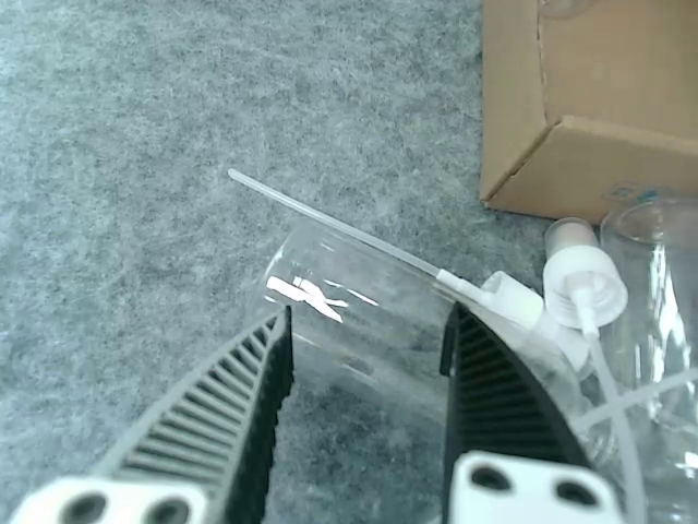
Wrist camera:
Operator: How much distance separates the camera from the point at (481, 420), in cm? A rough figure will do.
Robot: approximately 9 centimeters
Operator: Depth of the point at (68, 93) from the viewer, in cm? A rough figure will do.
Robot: approximately 21 centimeters
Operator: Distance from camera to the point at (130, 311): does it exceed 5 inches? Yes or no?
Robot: yes
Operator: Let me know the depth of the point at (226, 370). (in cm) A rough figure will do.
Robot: approximately 11 centimeters
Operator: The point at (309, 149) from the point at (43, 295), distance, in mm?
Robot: approximately 115 millimeters
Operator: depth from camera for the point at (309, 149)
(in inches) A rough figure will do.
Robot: approximately 8 inches
